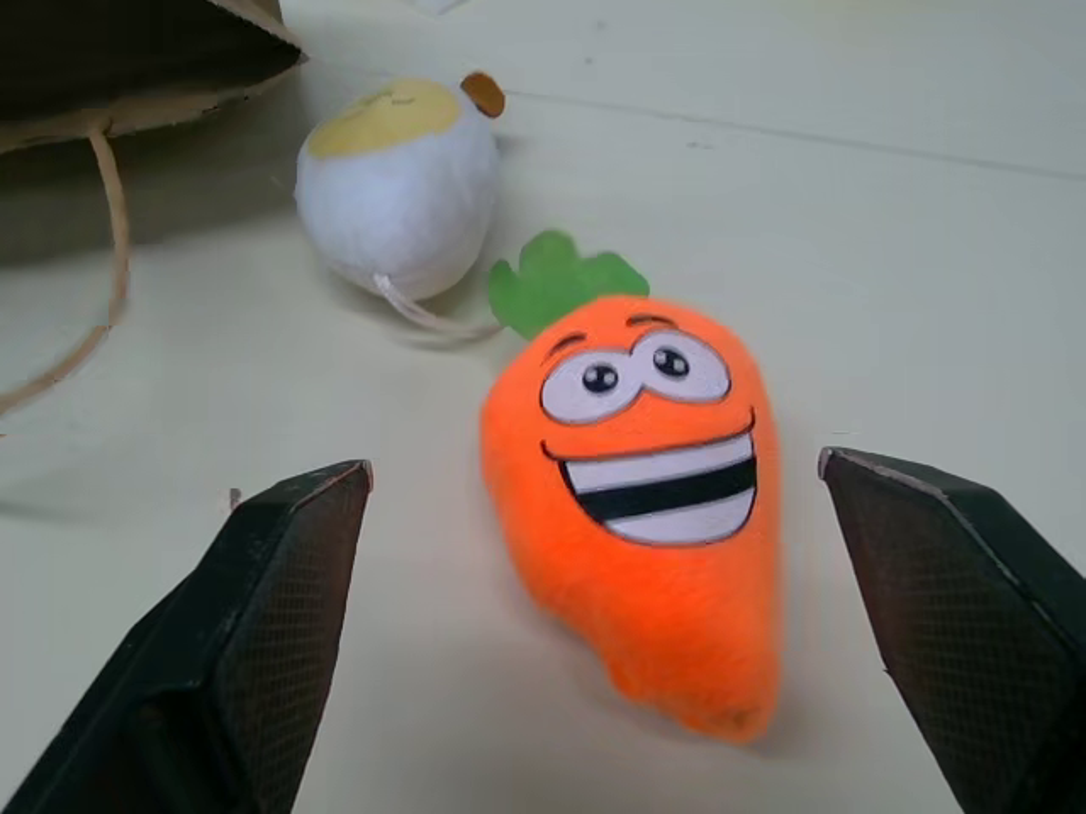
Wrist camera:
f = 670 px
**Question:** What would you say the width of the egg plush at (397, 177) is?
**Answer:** 5.9 centimeters

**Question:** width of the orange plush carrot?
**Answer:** 6.5 centimeters

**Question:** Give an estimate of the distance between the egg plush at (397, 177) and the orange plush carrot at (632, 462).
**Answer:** 10.8 centimeters

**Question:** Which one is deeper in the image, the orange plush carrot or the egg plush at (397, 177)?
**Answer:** the egg plush

